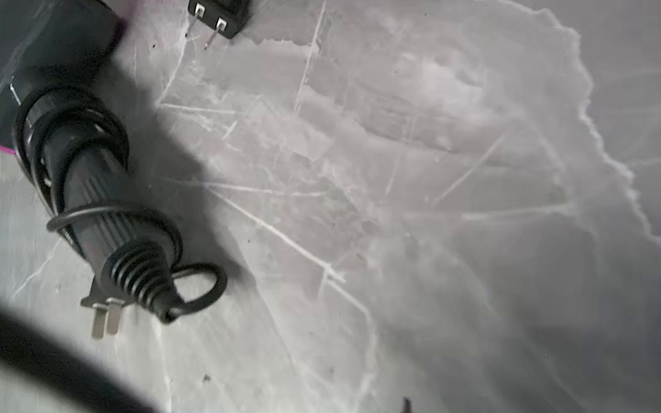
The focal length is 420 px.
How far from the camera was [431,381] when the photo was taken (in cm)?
13.6

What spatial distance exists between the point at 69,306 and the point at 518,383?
23.4 cm

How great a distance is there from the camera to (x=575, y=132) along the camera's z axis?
136 mm

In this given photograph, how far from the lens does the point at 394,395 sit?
139 mm

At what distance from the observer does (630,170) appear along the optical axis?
0.418 feet

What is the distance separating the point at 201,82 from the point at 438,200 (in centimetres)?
14.4

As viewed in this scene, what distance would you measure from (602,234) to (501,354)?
0.040m

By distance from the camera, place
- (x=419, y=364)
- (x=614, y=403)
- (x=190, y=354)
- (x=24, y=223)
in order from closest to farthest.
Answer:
(x=614, y=403)
(x=419, y=364)
(x=190, y=354)
(x=24, y=223)

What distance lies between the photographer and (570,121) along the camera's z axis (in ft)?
0.449

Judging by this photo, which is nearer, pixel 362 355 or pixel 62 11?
pixel 362 355

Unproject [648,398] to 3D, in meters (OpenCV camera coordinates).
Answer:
(0.073, 0.042, 0.114)

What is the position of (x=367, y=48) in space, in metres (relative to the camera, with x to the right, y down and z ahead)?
(0.014, -0.061, 0.177)

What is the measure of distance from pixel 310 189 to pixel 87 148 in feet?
0.377

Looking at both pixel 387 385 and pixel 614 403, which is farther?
pixel 387 385

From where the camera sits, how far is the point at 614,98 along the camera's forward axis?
0.437 feet

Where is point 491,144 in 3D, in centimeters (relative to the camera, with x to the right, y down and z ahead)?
(5.0, -1.9, 14.6)

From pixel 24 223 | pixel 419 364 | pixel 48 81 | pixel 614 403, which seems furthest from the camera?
pixel 24 223

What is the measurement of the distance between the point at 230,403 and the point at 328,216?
80 millimetres

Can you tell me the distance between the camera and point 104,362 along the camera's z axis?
0.206 m

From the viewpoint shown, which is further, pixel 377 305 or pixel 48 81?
pixel 48 81

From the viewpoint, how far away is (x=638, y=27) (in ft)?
0.444

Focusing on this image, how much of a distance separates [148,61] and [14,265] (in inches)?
6.92

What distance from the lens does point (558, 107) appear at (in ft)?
0.457
